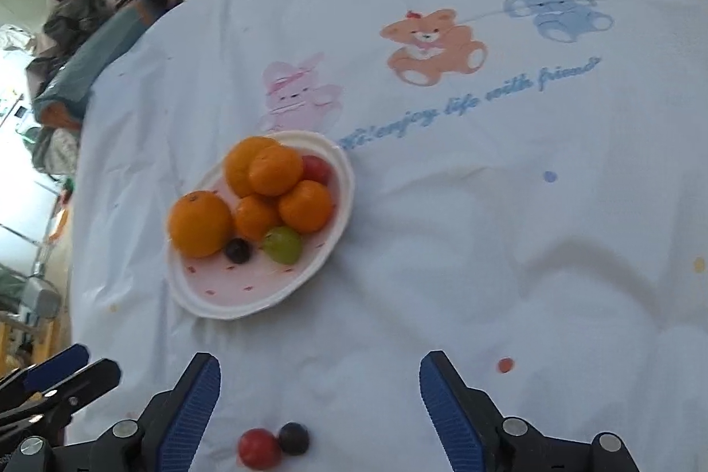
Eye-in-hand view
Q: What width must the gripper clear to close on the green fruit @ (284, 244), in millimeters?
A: 33 millimeters.
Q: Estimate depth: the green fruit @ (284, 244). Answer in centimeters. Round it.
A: 28 centimeters.
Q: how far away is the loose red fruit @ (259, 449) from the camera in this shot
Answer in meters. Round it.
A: 0.21 meters.
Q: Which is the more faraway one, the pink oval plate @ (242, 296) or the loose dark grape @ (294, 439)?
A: The pink oval plate.
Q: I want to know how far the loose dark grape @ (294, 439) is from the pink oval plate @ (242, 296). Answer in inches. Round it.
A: 5 inches.
